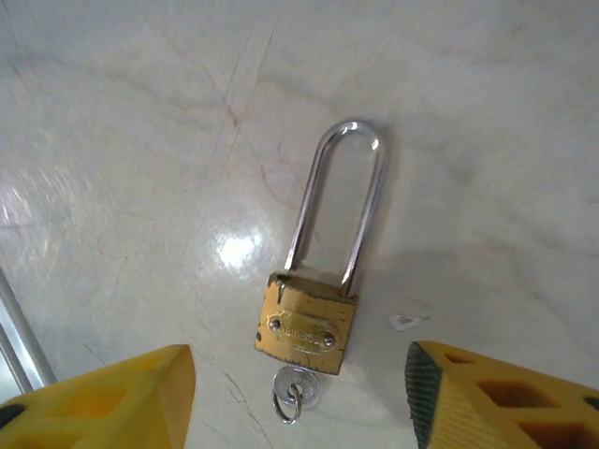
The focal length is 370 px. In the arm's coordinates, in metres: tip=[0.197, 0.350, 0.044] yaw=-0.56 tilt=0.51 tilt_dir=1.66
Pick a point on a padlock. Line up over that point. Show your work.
Padlock: at (305, 323)
Where the gripper would land: (322, 336)
Error right in the image: about -0.005 m
Error up in the image: about 0.004 m
Image right, in the arm's axes = (cos(yaw), sin(yaw)) = (cos(-0.56), sin(-0.56)) = (0.847, -0.531)
Image up, in the arm's axes = (-sin(yaw), cos(yaw)) = (0.531, 0.847)
Move = error right * image right + error up * image up = -0.005 * (0.847, -0.531) + 0.004 * (0.531, 0.847) = (-0.002, 0.006) m
Target = tip + move = (0.197, 0.350) + (-0.002, 0.006) = (0.195, 0.356) m
Length of the move = sqrt((-0.002)^2 + 0.006^2) = 0.006 m
Lined up already (within 0.02 m)? 0.006 < 0.02, so yes
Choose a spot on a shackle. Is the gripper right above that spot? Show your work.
Shackle: at (338, 201)
Where the gripper would land: (322, 336)
Error right in the image: about 0.002 m
Error up in the image: about 0.042 m
Image right, in the arm's axes = (cos(yaw), sin(yaw)) = (cos(-0.56), sin(-0.56)) = (0.847, -0.531)
Image up, in the arm's axes = (-sin(yaw), cos(yaw)) = (0.531, 0.847)
Move = error right * image right + error up * image up = 0.002 * (0.847, -0.531) + 0.042 * (0.531, 0.847) = (0.024, 0.035) m
Target = tip + move = (0.197, 0.350) + (0.024, 0.035) = (0.221, 0.385) m
Length of the move = sqrt(0.024^2 + 0.035^2) = 0.042 m
Lined up (within 0.02 m)? 0.042 >= 0.02, so no
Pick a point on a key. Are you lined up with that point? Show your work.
Key: at (292, 395)
Where the gripper would land: (322, 336)
Error right in the image: about -0.015 m
Error up in the image: about -0.027 m
Image right, in the arm's axes = (cos(yaw), sin(yaw)) = (cos(-0.56), sin(-0.56)) = (0.847, -0.531)
Image up, in the arm's axes = (-sin(yaw), cos(yaw)) = (0.531, 0.847)
Move = error right * image right + error up * image up = -0.015 * (0.847, -0.531) + (-0.027) * (0.531, 0.847) = (-0.027, -0.015) m
Target = tip + move = (0.197, 0.350) + (-0.027, -0.015) = (0.170, 0.335) m
Length of the move = sqrt((-0.027)^2 + (-0.015)^2) = 0.031 m
Lined up (within 0.02 m)? 0.031 >= 0.02, so no
